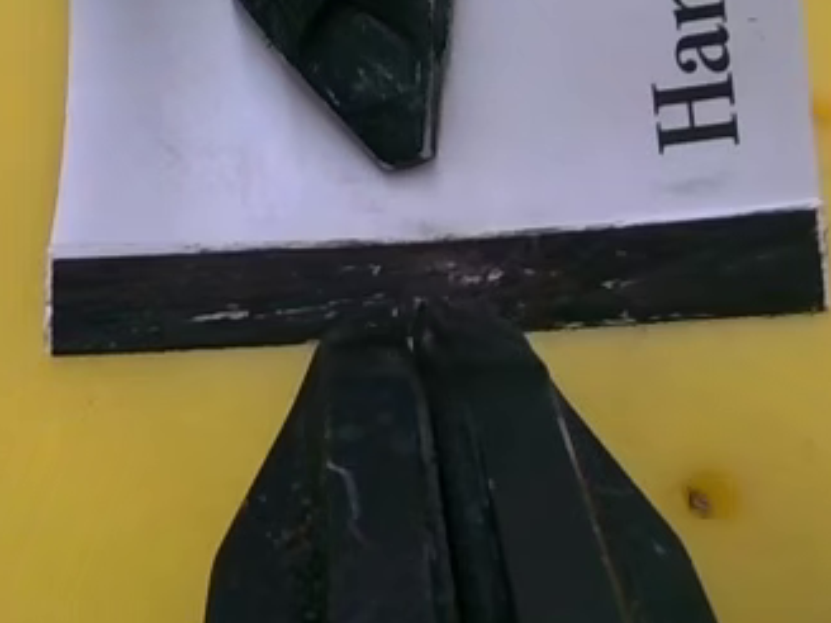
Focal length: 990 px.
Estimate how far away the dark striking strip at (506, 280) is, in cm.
10.3
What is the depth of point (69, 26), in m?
0.118
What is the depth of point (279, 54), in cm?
10.6
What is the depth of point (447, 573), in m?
0.063
